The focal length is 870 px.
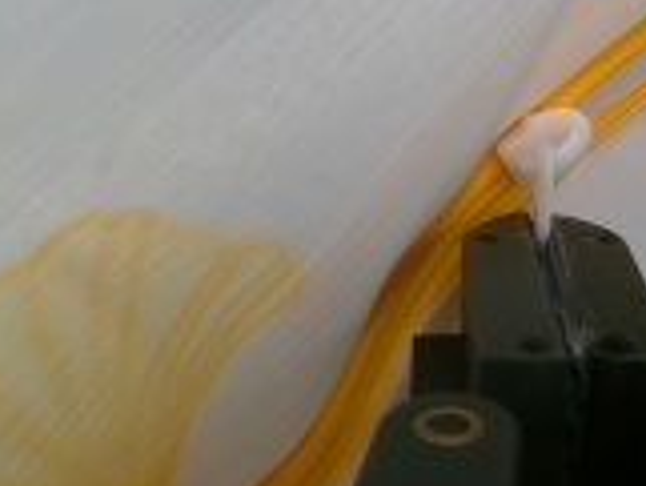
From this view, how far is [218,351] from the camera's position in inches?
3.92

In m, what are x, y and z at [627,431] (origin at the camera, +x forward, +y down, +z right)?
(0.078, 0.018, 0.028)

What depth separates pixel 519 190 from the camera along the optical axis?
0.407 ft

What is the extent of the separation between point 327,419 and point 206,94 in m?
0.040

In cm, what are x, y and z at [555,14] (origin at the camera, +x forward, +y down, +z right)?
(12.7, -3.4, 3.5)

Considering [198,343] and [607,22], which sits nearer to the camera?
[198,343]

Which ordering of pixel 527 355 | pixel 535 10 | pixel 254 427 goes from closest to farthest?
pixel 527 355 < pixel 254 427 < pixel 535 10

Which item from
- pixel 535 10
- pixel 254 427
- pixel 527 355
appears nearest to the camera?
pixel 527 355

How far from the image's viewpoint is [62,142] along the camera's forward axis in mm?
99

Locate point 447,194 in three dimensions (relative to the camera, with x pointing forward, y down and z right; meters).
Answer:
(0.120, -0.007, 0.017)

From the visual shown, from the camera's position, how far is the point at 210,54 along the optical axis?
0.342 ft

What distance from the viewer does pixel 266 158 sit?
102 millimetres

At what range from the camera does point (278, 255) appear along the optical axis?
0.102m

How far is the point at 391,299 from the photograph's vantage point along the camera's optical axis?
11.3 cm

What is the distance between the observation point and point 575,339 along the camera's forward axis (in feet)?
0.271

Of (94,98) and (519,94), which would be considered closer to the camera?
(94,98)

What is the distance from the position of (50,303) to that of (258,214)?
0.024 m

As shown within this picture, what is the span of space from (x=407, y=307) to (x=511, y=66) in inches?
1.51

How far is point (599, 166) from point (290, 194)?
0.194 ft

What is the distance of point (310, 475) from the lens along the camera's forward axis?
0.335ft

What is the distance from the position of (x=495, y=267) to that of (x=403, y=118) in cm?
2.4
